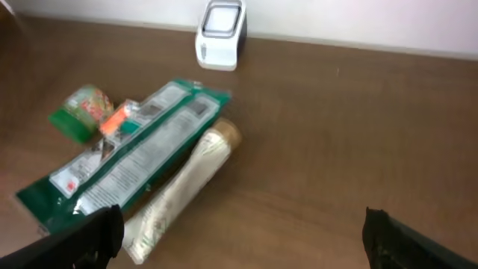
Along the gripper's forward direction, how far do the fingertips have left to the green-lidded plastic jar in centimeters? 30.8 centimeters
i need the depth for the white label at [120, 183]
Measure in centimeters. 30.4 centimeters
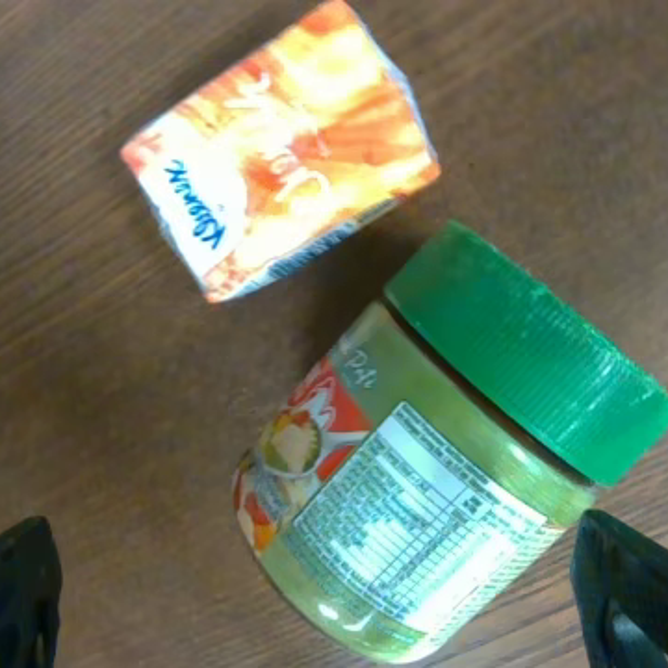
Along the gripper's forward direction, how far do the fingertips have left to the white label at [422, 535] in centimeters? 1.7 centimeters
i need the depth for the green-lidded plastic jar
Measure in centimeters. 11.3 centimeters
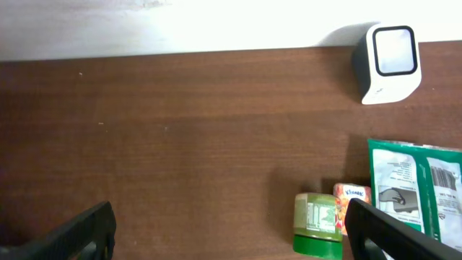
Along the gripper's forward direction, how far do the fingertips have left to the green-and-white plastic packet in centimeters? 20.7 centimeters
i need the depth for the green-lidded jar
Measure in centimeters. 31.4 centimeters
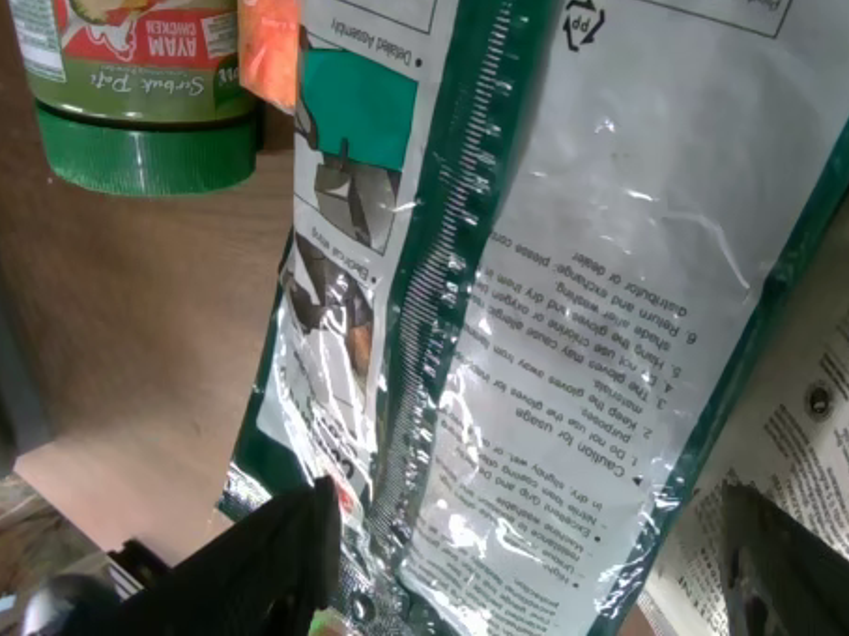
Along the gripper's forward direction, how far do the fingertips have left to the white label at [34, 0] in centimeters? 11.3 centimeters
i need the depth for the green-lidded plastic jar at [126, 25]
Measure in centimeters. 17.0 centimeters
